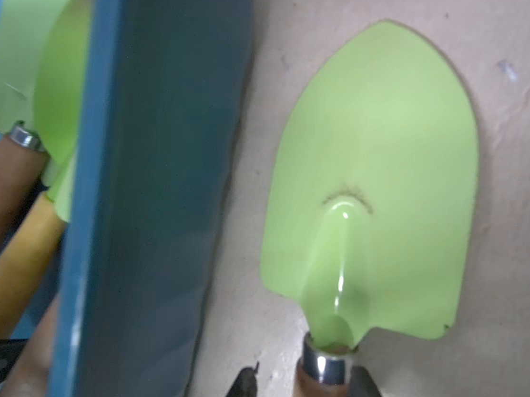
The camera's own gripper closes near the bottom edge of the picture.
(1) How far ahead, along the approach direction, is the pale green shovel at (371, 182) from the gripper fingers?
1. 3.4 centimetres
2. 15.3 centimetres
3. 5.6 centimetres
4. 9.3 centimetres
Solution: 1.
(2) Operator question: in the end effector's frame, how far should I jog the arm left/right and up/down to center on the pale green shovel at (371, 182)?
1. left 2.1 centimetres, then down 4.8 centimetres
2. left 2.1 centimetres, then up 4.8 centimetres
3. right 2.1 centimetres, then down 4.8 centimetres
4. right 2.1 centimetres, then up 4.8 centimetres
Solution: 4.
